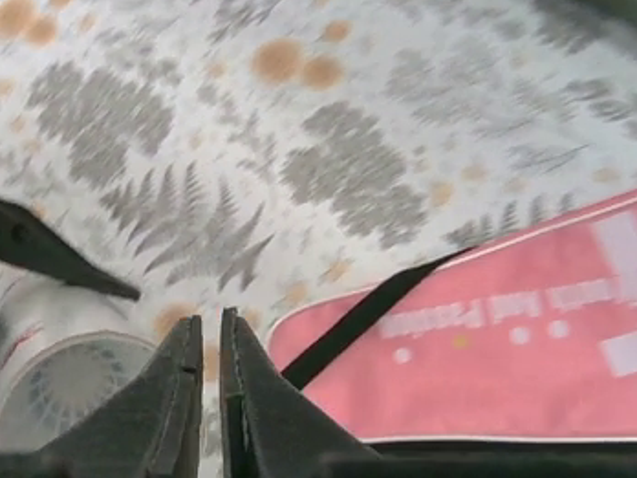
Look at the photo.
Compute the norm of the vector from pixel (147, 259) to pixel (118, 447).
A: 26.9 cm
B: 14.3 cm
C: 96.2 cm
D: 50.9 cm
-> D
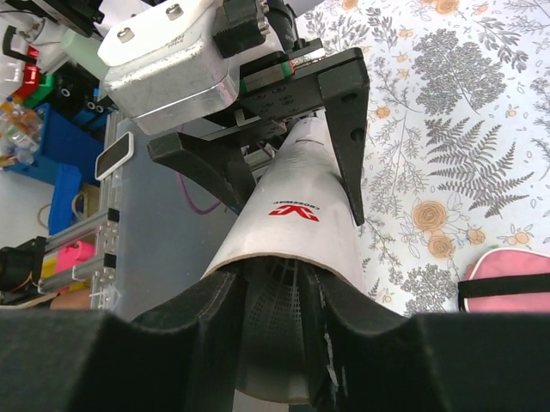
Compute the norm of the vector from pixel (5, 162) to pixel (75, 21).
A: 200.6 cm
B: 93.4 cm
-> A
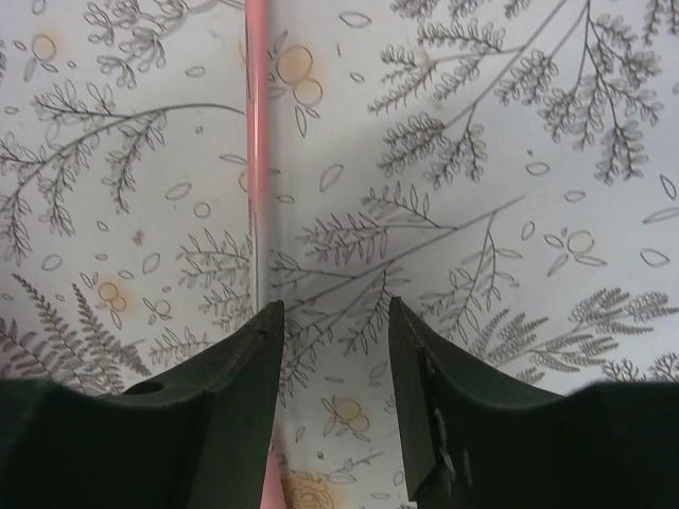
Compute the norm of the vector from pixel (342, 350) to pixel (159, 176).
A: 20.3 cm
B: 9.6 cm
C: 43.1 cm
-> B
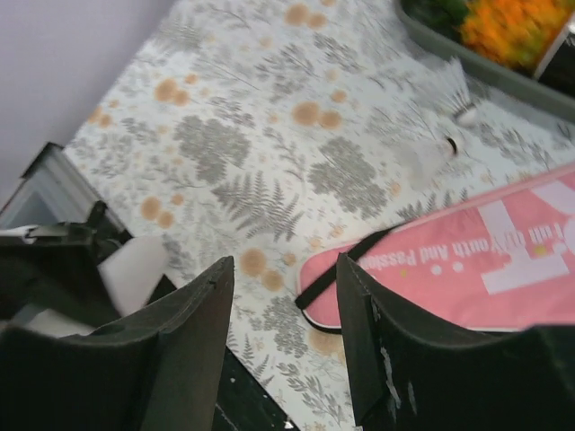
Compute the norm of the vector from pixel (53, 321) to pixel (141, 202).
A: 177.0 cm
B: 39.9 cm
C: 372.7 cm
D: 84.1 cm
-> B
